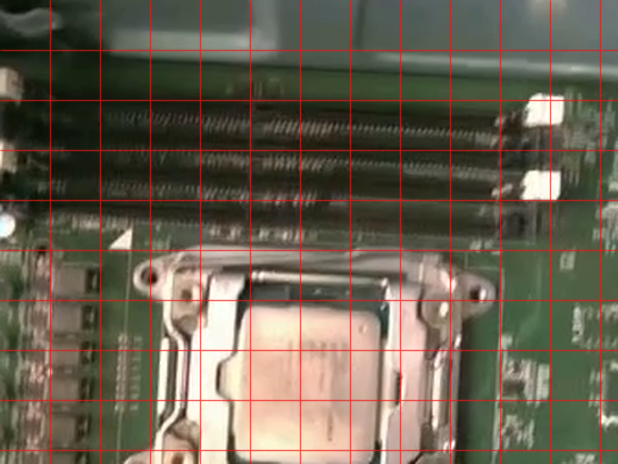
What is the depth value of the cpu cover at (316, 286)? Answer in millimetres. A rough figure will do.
roughly 208 mm
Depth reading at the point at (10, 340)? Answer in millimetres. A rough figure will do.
roughly 210 mm
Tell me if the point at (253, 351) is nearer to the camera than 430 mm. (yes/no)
yes
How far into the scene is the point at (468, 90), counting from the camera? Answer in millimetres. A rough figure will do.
roughly 216 mm
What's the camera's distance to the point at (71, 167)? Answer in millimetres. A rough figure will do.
roughly 214 mm
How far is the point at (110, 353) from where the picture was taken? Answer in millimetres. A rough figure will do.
roughly 209 mm
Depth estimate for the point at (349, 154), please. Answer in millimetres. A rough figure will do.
roughly 214 mm
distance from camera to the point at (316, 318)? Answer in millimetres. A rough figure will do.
roughly 202 mm
